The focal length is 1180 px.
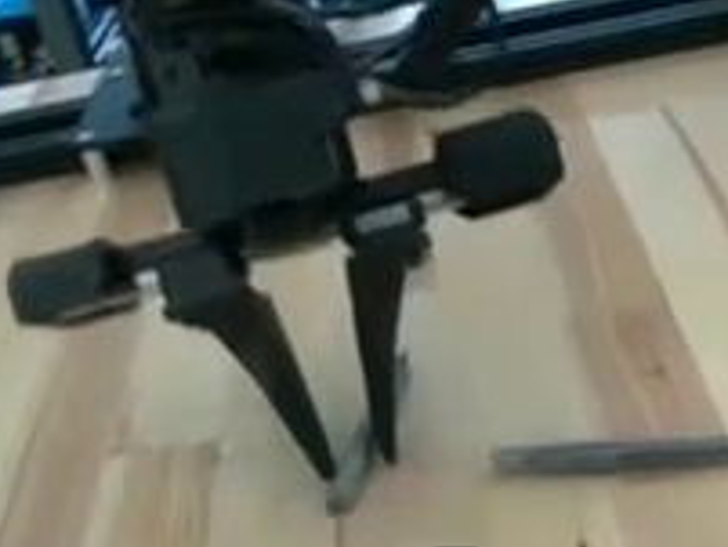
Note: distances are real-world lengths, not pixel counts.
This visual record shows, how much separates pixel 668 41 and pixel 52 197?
0.365 meters

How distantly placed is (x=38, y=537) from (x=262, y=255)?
5.00 inches

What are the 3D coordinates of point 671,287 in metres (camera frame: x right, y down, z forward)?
(0.125, 0.006, 0.469)

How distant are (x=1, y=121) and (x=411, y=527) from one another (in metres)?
0.474

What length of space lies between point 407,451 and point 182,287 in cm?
9.5

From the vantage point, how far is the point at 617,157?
585 millimetres

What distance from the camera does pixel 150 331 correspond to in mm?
532

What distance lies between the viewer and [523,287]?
1.622 feet

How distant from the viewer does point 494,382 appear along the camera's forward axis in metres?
0.440

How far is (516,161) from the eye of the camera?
0.391 meters

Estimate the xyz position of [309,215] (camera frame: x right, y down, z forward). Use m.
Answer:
(-0.017, -0.018, 0.402)

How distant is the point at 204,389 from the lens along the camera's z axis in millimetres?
479

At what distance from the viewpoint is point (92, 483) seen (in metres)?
0.440

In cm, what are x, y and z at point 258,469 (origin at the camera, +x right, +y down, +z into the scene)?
(-3.7, 7.1, 42.4)

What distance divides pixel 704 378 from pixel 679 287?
0.064 metres

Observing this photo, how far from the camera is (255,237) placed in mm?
403

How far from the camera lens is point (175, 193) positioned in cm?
38.4
